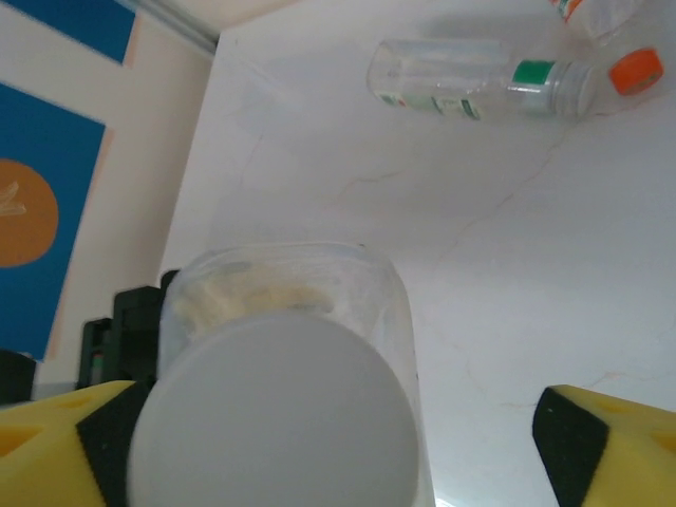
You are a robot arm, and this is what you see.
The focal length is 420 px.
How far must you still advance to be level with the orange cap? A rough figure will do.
Roughly 0.26 m.
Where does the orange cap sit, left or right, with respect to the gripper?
Hmm, right.
